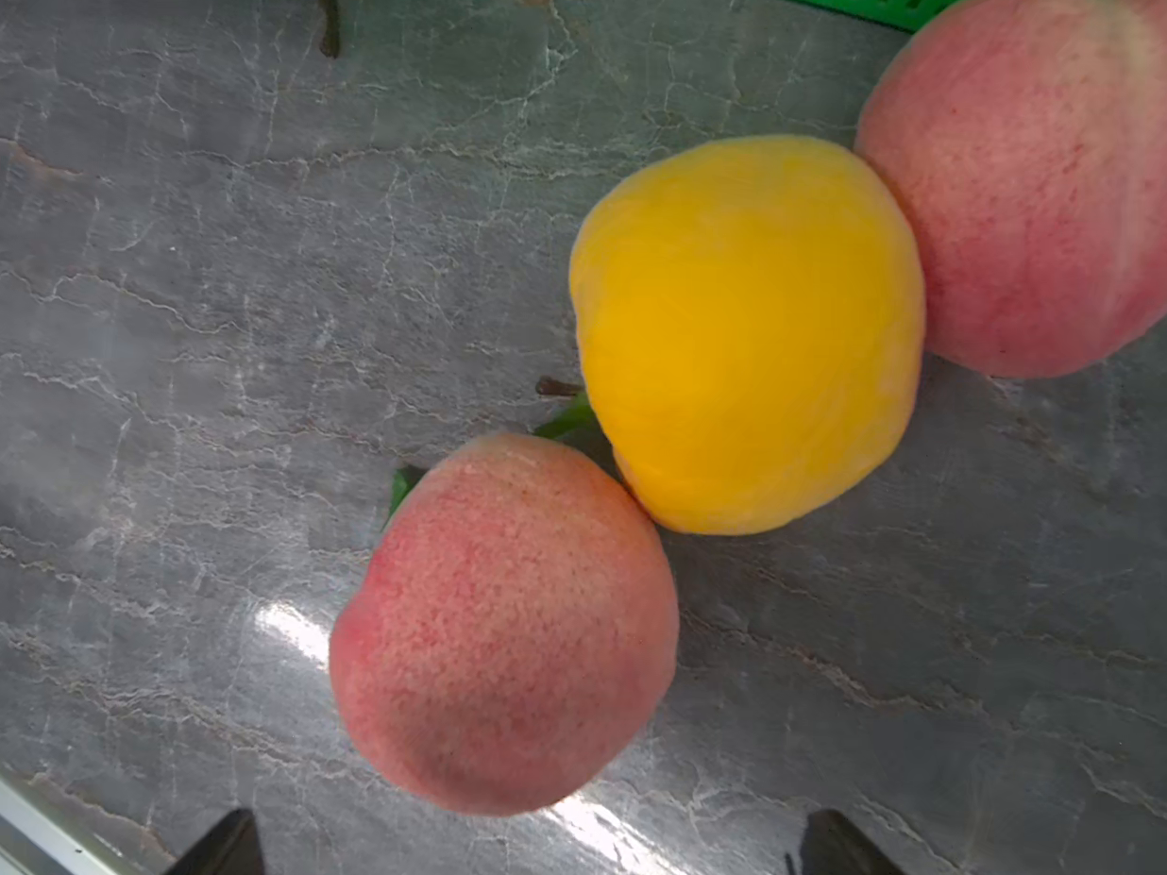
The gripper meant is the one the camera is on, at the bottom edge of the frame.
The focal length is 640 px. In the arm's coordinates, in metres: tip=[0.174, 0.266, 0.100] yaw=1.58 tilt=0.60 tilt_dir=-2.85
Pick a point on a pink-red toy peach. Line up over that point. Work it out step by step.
Pink-red toy peach: at (1073, 121)
Going straight down, the gripper lands at: (554, 783)
Error right in the picture ≈ 0.093 m
Error up in the picture ≈ 0.113 m
Picture right, in the arm's axes = (cos(yaw), sin(yaw)) = (cos(1.58), sin(1.58)) = (-0.009, 1.000)
Picture up, in the arm's axes = (-sin(yaw), cos(yaw)) = (-1.000, -0.009)
Move = error right * picture right + error up * picture up = 0.093 * (-0.009, 1.000) + 0.113 * (-1.000, -0.009) = (-0.114, 0.092) m
Target = tip + move = (0.174, 0.266) + (-0.114, 0.092) = (0.060, 0.358) m
Length of the move = sqrt((-0.114)^2 + 0.092^2) = 0.146 m
Lined up before the move (within 0.02 m)? 0.146 >= 0.02, so no
